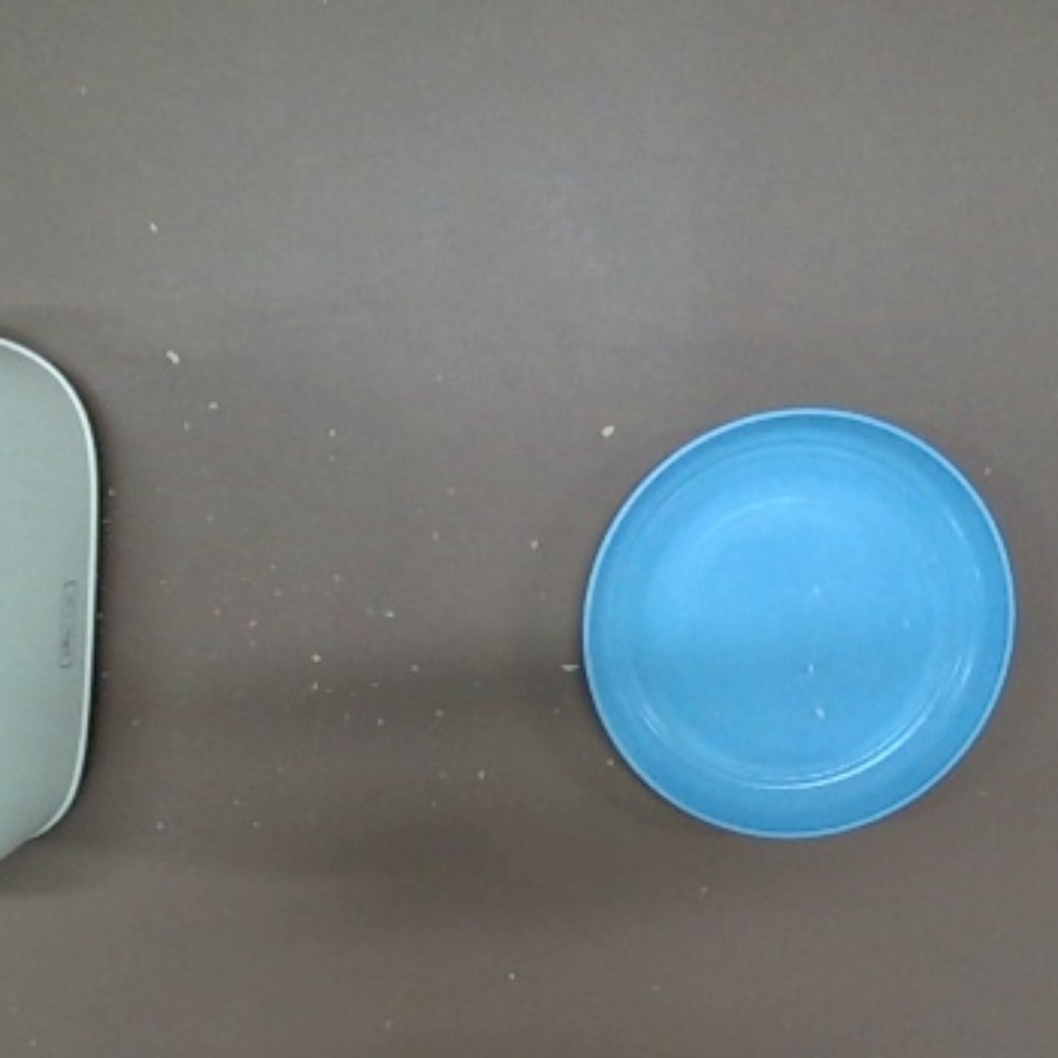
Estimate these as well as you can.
Between saying the blue plate at pixel (802, 590) is on the photo's right and saying it is on the photo's left, which is the mistake, the second or the first? Format: JSON
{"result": "the second"}

With the least rotation, the arm should get the blue plate at pixel (802, 590) off the edge of the image. Should the camera yaw right or left? Format: JSON
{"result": "left"}

